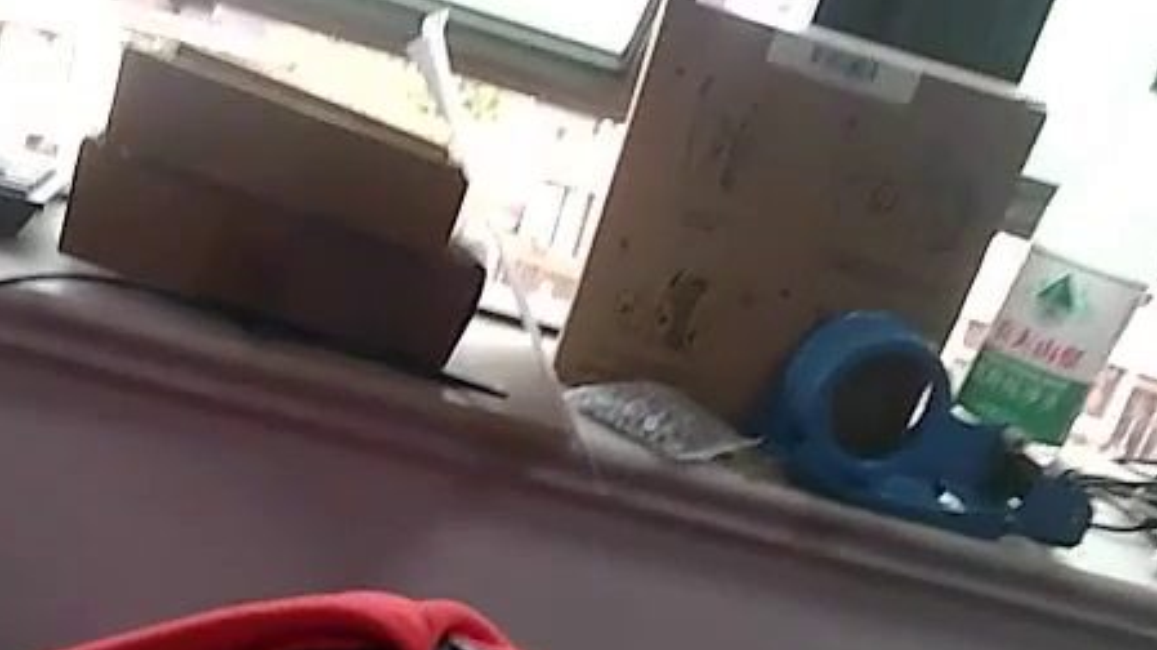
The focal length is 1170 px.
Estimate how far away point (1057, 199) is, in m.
0.59
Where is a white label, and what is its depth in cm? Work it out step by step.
Pixel: (843, 68)
Edges: (772, 46), (915, 89)
Apparent span = sqrt((915 - 772)^2 + (89 - 46)^2) = 149 px
Real span ≈ 7.1 cm
Distance from the camera = focal length * real span / apparent span = 1170 * 7.1 / 149 = 55.8 cm
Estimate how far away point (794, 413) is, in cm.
60.2
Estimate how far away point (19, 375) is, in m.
0.56
